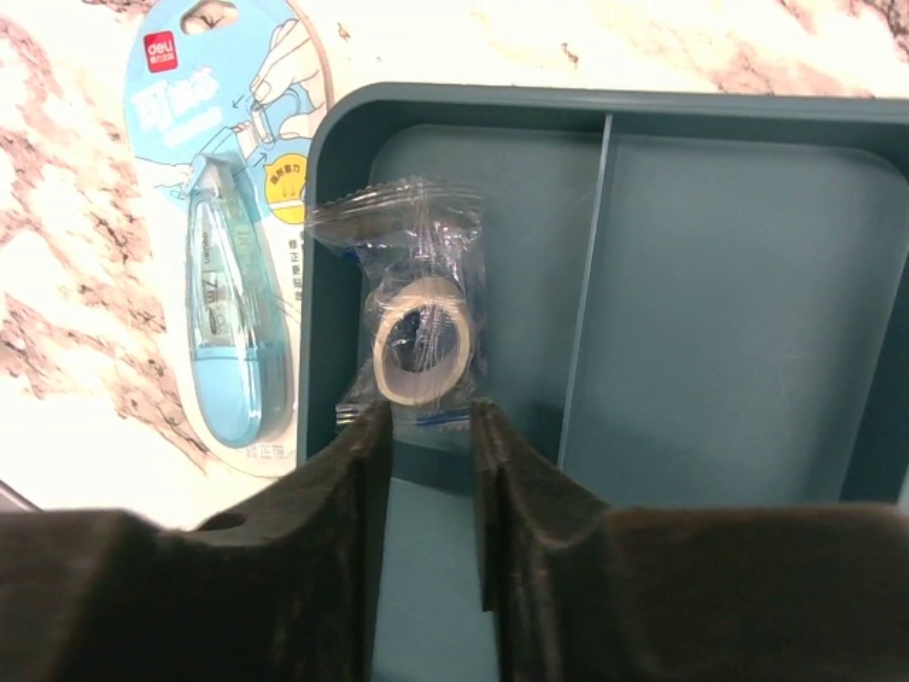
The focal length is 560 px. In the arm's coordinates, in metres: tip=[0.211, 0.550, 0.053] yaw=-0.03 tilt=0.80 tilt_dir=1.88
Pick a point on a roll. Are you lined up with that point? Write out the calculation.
Roll: pixel (412, 390)
Where the gripper would land if lowered vertically: (441, 405)
Gap right in the image ≈ -0.008 m
Gap up in the image ≈ 0.004 m
Image right, in the arm's axes = (cos(yaw), sin(yaw)) = (cos(-0.03), sin(-0.03)) = (1.000, -0.030)
Image up, in the arm's axes = (-sin(yaw), cos(yaw)) = (0.030, 1.000)
Move = gap right · image right + gap up · image up = -0.008 · (1.000, -0.030) + 0.004 · (0.030, 1.000) = (-0.008, 0.004) m
Goal = tip + move = (0.211, 0.550) + (-0.008, 0.004) = (0.203, 0.554) m
Length of the move = √((-0.008)² + 0.004²) = 0.009 m
Lined up (within 0.02 m)? 0.009 < 0.02, so yes
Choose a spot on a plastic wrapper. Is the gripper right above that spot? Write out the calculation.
Plastic wrapper: pixel (412, 230)
Where the gripper would land if lowered vertically: (441, 405)
Gap right in the image ≈ -0.006 m
Gap up in the image ≈ 0.048 m
Image right, in the arm's axes = (cos(yaw), sin(yaw)) = (cos(-0.03), sin(-0.03)) = (1.000, -0.030)
Image up, in the arm's axes = (-sin(yaw), cos(yaw)) = (0.030, 1.000)
Move = gap right · image right + gap up · image up = -0.006 · (1.000, -0.030) + 0.048 · (0.030, 1.000) = (-0.005, 0.048) m
Goal = tip + move = (0.211, 0.550) + (-0.005, 0.048) = (0.206, 0.598) m
Length of the move = √((-0.005)² + 0.048²) = 0.048 m
Lined up (within 0.02 m)? 0.048 ≥ 0.02, so no
